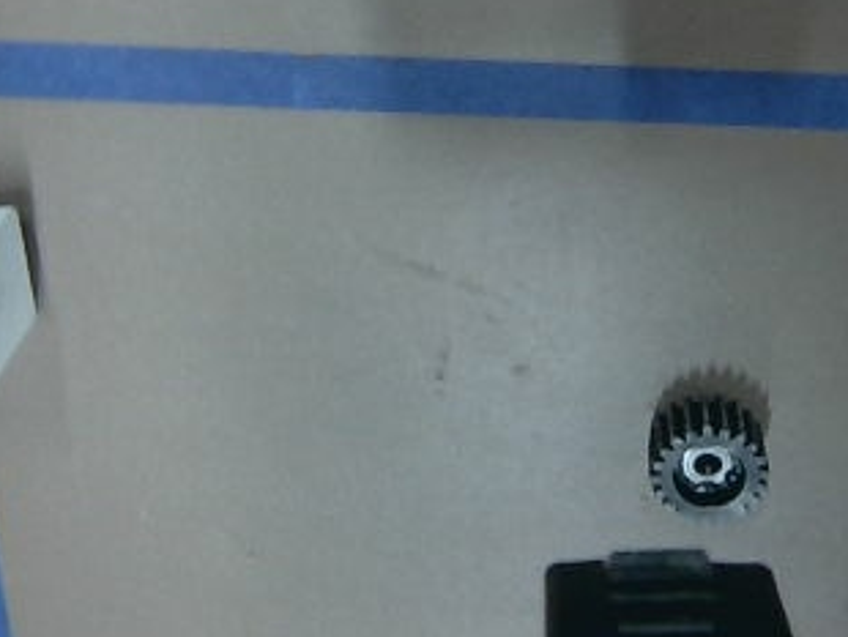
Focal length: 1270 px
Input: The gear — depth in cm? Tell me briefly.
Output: 22.7 centimetres, roughly.
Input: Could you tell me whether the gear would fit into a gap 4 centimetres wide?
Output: Yes.
